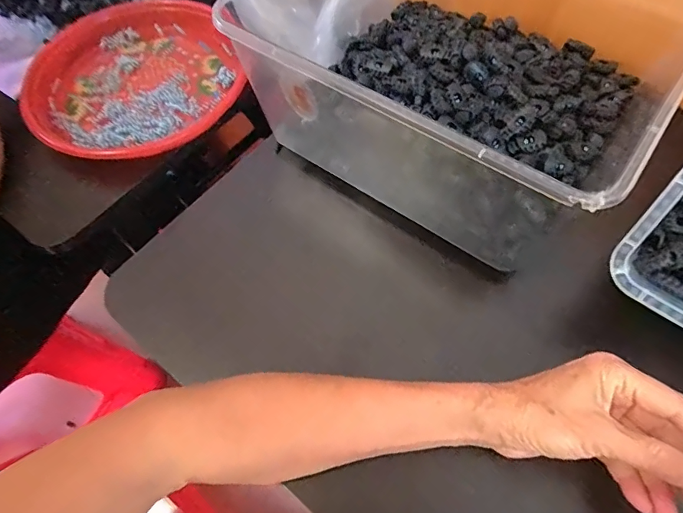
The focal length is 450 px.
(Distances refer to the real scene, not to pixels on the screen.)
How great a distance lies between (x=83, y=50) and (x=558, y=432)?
627 millimetres

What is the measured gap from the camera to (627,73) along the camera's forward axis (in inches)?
17.70

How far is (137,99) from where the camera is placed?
0.481 m

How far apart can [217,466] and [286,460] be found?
0.041 m

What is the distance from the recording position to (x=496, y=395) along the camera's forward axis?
0.284m

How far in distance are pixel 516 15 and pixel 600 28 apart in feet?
0.288

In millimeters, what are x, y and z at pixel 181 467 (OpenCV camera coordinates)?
(-94, 123, 264)

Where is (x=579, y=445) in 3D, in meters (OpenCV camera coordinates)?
(0.136, 0.108, 0.268)

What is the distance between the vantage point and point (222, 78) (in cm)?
49.9

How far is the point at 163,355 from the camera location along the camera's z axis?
0.448 m

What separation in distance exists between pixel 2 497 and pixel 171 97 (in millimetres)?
397

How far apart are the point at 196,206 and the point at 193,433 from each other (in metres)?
0.227

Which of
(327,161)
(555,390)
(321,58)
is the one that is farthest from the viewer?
(321,58)

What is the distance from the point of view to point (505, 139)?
1.148 ft

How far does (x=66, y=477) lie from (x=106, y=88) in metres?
0.427

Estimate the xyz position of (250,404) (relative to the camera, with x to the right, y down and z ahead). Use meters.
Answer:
(-0.056, 0.090, 0.276)

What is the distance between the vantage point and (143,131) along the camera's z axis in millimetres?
467

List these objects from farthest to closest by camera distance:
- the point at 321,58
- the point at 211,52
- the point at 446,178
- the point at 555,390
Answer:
the point at 211,52 → the point at 321,58 → the point at 446,178 → the point at 555,390

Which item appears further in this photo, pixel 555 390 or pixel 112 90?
pixel 112 90

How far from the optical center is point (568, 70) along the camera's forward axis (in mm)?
431

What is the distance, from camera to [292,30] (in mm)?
454

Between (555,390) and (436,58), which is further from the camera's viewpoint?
(436,58)
